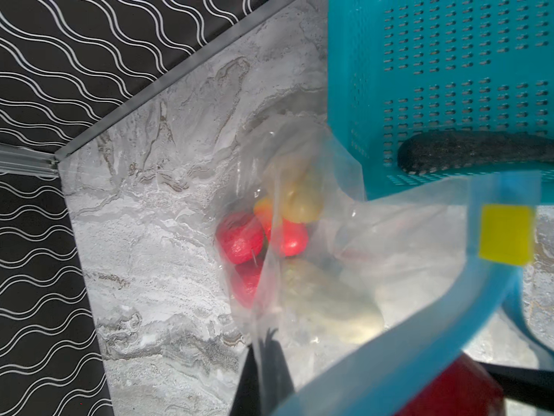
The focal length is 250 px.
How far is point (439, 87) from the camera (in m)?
0.275
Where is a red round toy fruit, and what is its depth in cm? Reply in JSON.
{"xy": [240, 245], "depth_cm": 31.0}
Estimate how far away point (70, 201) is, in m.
0.470
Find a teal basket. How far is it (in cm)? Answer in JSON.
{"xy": [513, 66], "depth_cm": 25.4}
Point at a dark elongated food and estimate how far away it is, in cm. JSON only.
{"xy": [436, 151], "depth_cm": 24.4}
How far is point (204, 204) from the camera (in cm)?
37.5
